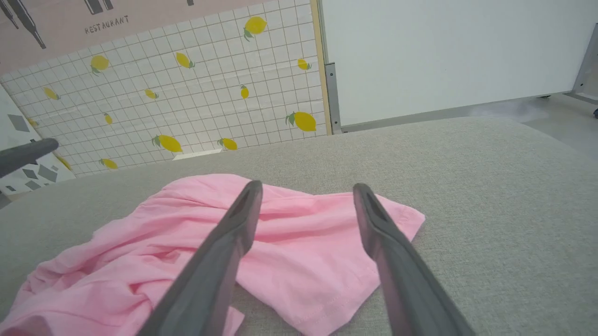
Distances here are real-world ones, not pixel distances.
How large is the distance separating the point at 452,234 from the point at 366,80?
916 millimetres

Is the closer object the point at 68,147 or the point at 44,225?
the point at 44,225

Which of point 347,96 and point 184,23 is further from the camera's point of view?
point 347,96

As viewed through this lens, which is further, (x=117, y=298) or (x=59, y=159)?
(x=59, y=159)

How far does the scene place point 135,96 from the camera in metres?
0.90

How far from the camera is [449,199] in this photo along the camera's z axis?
236 millimetres

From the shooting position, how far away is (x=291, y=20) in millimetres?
746

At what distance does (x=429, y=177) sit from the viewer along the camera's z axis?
27.2 centimetres

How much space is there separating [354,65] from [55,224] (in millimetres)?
1009

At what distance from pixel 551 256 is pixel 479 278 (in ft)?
0.20

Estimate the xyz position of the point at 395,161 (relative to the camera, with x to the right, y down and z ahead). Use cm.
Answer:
(13.3, -0.7, 31.1)

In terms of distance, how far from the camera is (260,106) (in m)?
0.90

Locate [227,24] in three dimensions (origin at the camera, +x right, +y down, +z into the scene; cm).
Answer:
(-22.9, -47.0, 75.6)

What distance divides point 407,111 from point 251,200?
1.14 meters

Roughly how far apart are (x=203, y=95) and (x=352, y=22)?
25.01 inches

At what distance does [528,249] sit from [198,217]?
0.29 meters

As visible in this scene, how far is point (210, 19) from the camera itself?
0.75m

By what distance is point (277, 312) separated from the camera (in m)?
0.16

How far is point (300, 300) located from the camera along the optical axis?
168 millimetres

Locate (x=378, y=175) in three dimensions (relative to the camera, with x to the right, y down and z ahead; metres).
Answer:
(0.102, 0.011, 0.291)

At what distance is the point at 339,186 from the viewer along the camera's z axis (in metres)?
0.28

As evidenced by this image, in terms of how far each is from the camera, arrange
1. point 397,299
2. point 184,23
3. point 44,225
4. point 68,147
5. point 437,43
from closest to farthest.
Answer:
point 397,299 → point 44,225 → point 184,23 → point 437,43 → point 68,147

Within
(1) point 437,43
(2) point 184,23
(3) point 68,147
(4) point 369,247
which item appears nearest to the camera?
(4) point 369,247
